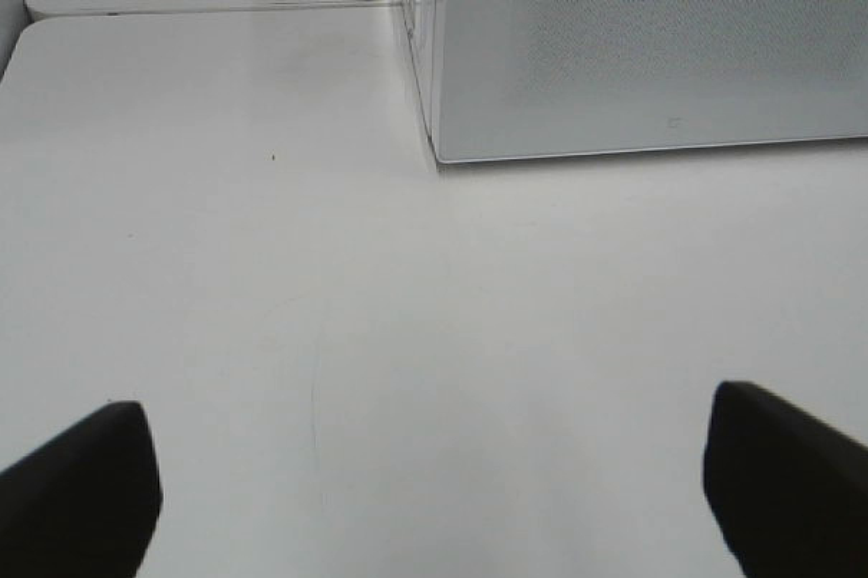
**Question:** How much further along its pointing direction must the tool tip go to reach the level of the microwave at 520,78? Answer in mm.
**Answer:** 404 mm

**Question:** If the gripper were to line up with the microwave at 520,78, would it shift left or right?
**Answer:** Right

